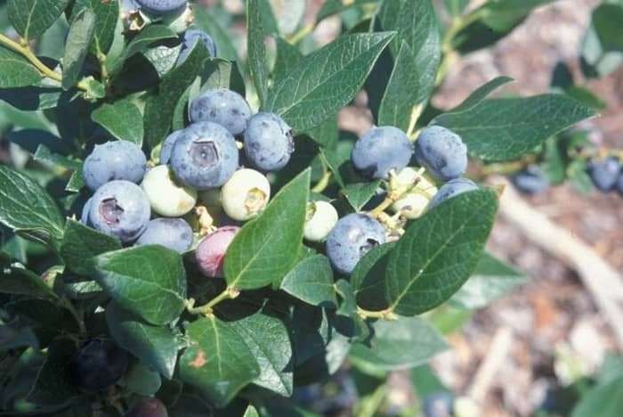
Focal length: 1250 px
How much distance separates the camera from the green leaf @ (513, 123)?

~34.0 centimetres.

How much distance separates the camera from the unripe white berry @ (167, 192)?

~28.6 centimetres.

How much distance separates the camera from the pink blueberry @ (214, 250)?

~28.6 centimetres.

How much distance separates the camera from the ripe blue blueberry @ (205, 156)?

~28.0 centimetres.

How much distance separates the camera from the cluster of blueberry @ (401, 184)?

~31.0 centimetres.

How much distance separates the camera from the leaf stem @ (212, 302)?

~29.4 centimetres.

